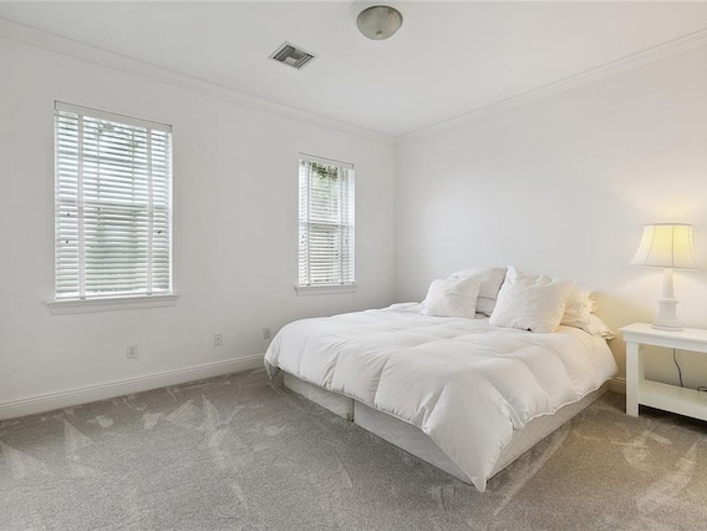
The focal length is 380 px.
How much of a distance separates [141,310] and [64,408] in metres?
0.83

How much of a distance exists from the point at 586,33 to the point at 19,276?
168 inches

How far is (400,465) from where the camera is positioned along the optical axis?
1990mm

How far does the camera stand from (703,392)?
2692 millimetres

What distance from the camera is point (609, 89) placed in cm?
316

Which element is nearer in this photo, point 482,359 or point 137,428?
point 482,359

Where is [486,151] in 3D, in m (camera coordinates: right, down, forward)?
(1.41, -1.21, 4.03)

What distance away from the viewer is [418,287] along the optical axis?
186 inches

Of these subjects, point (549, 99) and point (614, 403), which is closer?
point (614, 403)

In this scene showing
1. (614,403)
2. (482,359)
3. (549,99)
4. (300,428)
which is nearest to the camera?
(482,359)

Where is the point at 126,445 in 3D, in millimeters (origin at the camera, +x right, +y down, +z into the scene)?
(-1330, 1052, 2214)

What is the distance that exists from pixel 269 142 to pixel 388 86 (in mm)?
1293

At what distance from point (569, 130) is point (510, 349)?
2.28 m

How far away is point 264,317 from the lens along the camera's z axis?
3827mm

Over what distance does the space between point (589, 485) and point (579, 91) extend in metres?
3.10

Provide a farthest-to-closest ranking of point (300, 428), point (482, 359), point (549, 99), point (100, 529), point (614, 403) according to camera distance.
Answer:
point (549, 99) > point (614, 403) > point (300, 428) > point (482, 359) > point (100, 529)

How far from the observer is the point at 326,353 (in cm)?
251

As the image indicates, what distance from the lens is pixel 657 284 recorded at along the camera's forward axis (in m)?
2.94

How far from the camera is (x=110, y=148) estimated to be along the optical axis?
116 inches

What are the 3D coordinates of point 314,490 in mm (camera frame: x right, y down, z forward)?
(-186, 1065, 1796)

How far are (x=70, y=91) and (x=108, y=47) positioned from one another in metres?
0.43

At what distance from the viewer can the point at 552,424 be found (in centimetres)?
233

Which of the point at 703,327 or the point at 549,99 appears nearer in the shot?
the point at 703,327
